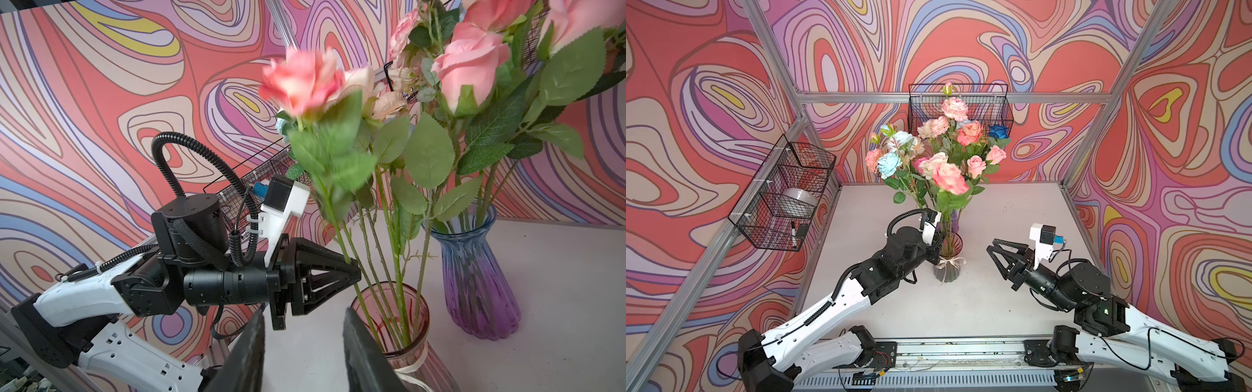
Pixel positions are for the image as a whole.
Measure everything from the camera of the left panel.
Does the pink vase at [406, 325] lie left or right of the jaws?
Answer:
Right
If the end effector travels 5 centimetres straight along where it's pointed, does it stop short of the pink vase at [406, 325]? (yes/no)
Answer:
Yes
